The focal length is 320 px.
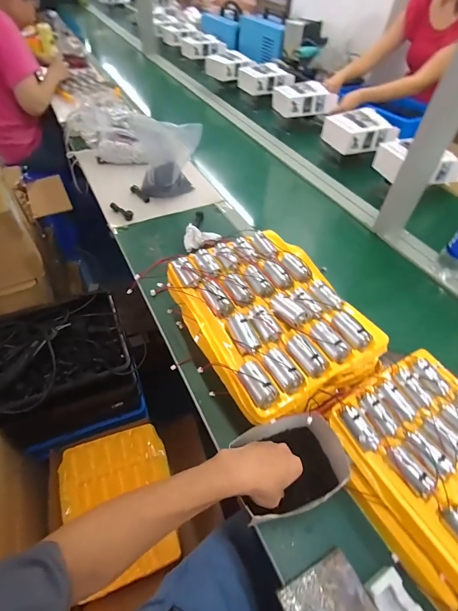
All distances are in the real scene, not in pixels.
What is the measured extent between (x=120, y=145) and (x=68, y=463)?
978 mm

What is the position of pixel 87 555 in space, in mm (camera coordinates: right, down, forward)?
(-136, 240, 304)

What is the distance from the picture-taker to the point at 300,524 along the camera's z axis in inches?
17.18

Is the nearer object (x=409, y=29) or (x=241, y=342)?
(x=241, y=342)

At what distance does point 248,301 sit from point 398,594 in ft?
1.375

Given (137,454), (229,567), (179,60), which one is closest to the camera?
(229,567)

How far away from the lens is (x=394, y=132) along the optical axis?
1.084 meters

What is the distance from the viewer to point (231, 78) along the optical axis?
1.547m

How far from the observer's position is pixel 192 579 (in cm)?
51.3

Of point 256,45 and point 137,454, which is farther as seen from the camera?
point 256,45

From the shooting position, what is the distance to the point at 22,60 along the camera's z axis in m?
1.330

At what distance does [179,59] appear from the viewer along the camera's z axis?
6.800 ft

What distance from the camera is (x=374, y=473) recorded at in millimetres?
441

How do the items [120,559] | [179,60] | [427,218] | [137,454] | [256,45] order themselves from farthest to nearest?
[179,60] > [256,45] > [427,218] > [137,454] > [120,559]

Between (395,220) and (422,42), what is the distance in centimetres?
89.9

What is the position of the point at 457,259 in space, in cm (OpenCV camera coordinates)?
(53.6, -10.8, 74.4)

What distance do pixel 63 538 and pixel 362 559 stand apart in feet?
1.208

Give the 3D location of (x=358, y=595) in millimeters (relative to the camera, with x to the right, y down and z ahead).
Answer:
(156, 349, 381)

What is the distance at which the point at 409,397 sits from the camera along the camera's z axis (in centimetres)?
50.2

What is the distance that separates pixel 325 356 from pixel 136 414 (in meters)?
0.715

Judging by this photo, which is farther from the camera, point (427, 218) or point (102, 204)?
point (427, 218)

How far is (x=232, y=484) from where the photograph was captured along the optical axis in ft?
1.148

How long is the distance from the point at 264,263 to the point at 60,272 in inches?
45.28
